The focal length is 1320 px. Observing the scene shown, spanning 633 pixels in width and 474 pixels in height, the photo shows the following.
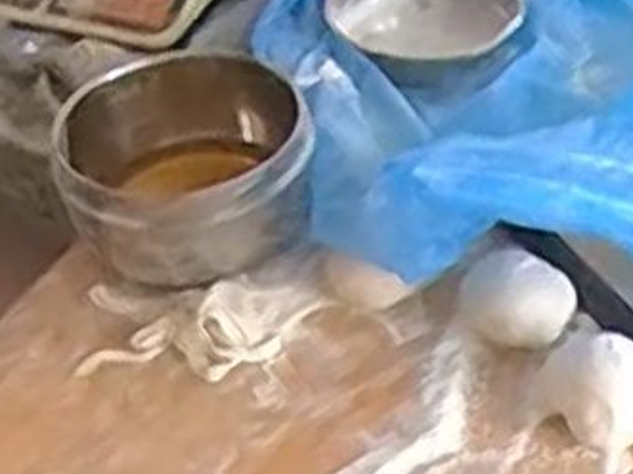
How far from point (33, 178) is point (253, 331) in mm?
495

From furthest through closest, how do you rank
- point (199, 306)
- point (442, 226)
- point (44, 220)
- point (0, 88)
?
1. point (44, 220)
2. point (0, 88)
3. point (199, 306)
4. point (442, 226)

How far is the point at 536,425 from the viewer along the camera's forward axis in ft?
2.344

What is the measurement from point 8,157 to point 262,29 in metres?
0.309

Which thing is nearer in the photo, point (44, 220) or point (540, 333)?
point (540, 333)

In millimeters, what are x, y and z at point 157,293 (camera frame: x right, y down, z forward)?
(-98, 35, 820)

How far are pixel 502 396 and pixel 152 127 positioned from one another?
0.997ft

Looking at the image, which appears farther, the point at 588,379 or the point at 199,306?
the point at 199,306

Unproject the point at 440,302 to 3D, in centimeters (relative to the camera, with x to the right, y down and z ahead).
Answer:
(7.6, 4.0, 80.1)

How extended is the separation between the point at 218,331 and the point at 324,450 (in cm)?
10.5

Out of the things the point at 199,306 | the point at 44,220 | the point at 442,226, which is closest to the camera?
the point at 442,226

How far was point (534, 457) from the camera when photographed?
697 mm

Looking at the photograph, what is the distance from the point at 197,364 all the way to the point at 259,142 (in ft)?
0.535

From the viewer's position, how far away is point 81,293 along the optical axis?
0.829 m

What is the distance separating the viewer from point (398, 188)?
651 millimetres

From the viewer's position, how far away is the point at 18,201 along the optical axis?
1252mm

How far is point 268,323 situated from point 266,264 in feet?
0.149

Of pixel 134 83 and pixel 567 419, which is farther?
pixel 134 83

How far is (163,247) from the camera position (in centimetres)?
77.9

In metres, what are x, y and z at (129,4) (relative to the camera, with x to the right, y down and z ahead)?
(-0.151, -0.187, 1.076)

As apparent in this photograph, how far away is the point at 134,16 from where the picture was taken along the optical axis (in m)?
1.069

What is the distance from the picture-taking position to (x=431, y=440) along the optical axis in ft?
2.337

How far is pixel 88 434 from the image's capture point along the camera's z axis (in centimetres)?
75.0
